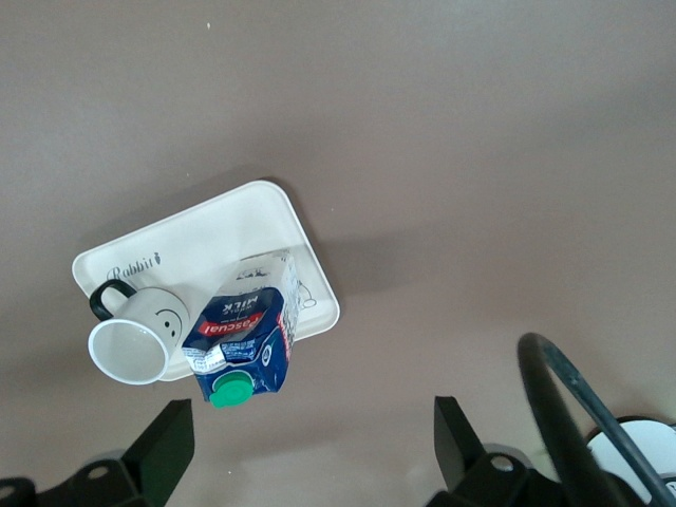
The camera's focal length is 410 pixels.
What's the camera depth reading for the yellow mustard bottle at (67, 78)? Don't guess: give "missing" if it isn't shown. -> missing
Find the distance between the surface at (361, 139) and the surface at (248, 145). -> 0.127m
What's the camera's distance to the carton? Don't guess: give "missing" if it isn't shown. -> 0.328m
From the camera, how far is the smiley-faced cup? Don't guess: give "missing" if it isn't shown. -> 0.526m
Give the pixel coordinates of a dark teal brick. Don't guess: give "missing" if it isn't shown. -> missing
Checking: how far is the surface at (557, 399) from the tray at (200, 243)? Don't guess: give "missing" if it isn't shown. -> 0.472m
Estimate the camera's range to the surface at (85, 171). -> 0.478m
